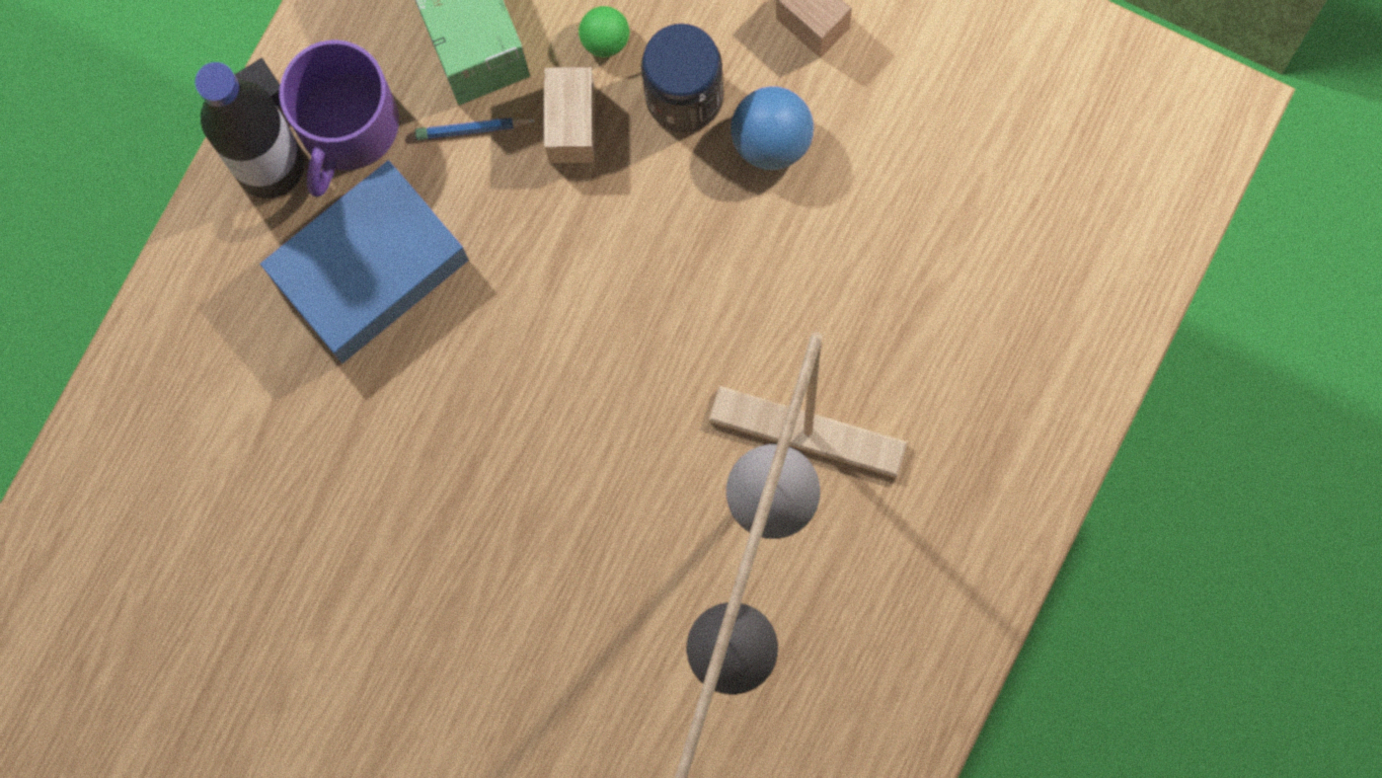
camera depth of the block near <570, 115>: 2.25 metres
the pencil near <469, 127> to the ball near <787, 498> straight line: 0.55 metres
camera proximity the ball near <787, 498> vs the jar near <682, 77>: the ball
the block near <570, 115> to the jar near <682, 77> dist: 0.11 metres
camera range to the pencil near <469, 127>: 2.29 metres
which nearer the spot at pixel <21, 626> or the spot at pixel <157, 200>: the spot at pixel <21, 626>
